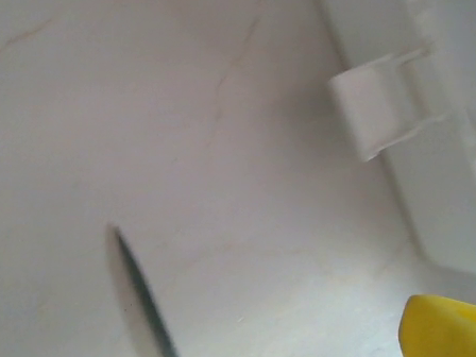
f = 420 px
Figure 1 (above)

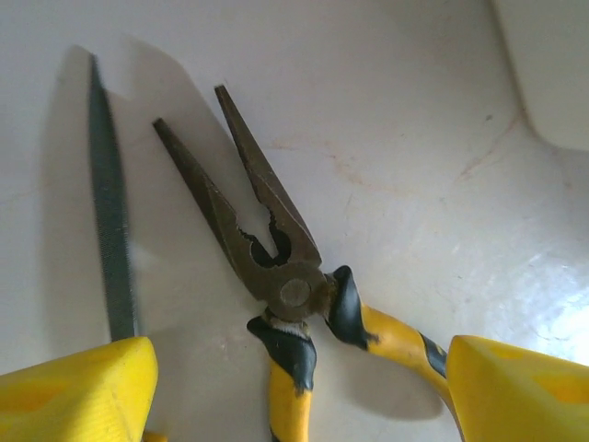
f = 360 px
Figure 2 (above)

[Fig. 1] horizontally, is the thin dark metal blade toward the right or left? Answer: left
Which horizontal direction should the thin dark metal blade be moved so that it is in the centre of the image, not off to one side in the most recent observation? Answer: right
